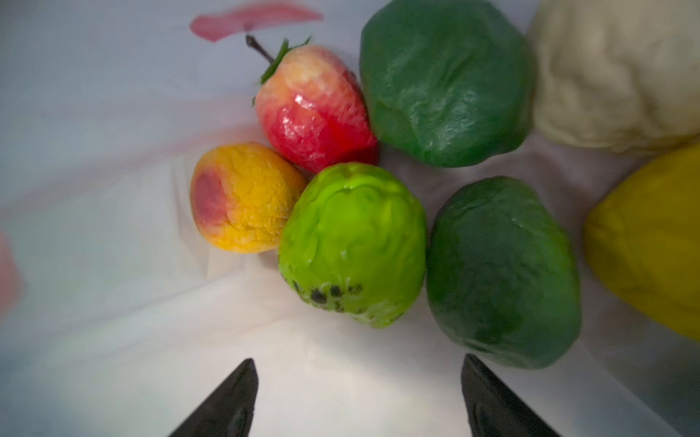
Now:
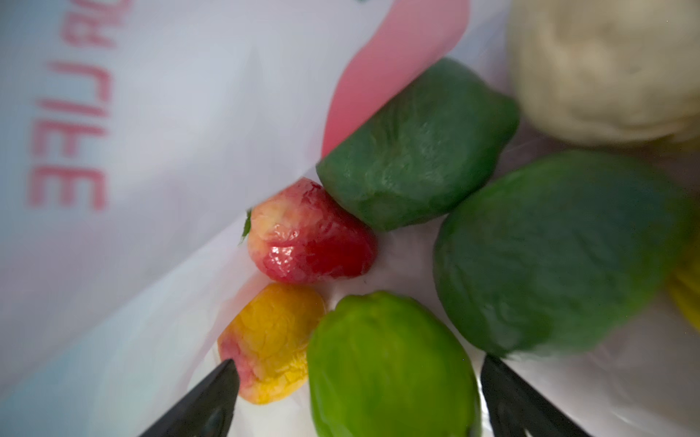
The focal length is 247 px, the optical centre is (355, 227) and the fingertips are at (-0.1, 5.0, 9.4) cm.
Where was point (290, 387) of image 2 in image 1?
[255, 244]
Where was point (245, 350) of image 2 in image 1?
[227, 190]
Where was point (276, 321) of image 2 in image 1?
[267, 179]
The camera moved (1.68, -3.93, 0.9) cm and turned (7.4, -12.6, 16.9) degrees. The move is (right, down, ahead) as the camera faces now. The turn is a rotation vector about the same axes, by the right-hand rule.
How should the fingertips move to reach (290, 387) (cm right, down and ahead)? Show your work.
In image 1: (255, 244)
Lens distortion: small, but non-square pixels can throw off triangulation
Estimated depth ≈ 13.1 cm
Right of the camera ≈ -3.5 cm
Down from the camera ≈ 8.0 cm
Offset = (right, down, depth) - fingertips = (-3.5, 8.0, 13.1) - (-0.1, 5.0, 9.4) = (-3.4, 3.0, 3.7) cm
Would the fingertips close on that exact spot? no
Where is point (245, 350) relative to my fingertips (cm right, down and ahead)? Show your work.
In image 1: (227, 190)
Lens distortion: small, but non-square pixels can throw off triangulation
Estimated depth ≈ 12.5 cm
Right of the camera ≈ -5.6 cm
Down from the camera ≈ 5.8 cm
Offset = (right, down, depth) - fingertips = (-5.6, 5.8, 12.5) - (-0.1, 5.0, 9.4) = (-5.5, 0.8, 3.1) cm
Would the fingertips close on that exact spot? no
